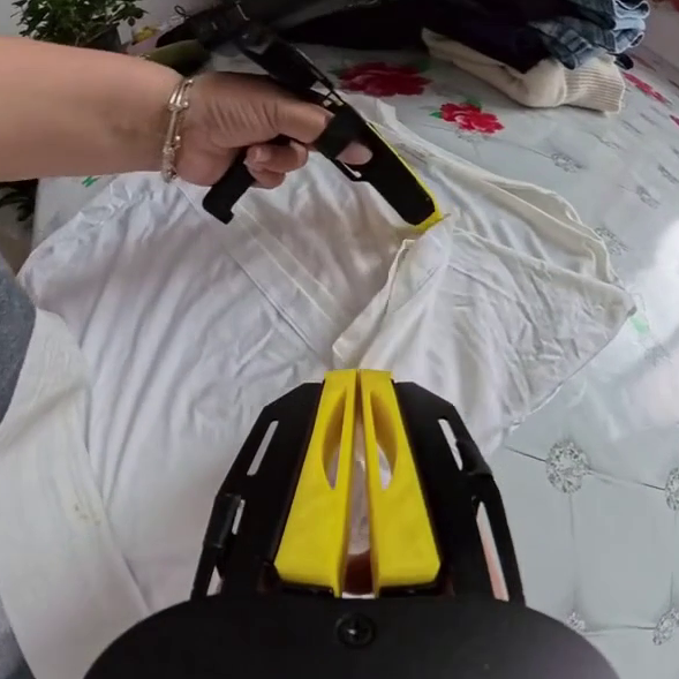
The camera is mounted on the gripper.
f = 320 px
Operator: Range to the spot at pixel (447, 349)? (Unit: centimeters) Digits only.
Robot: 24.4
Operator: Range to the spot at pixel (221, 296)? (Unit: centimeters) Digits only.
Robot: 28.4
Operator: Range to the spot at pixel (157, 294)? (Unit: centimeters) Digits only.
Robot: 29.4
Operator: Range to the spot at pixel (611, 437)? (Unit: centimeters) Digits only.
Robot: 20.1
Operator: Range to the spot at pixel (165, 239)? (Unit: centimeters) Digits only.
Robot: 32.6
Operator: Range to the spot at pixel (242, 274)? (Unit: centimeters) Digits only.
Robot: 29.2
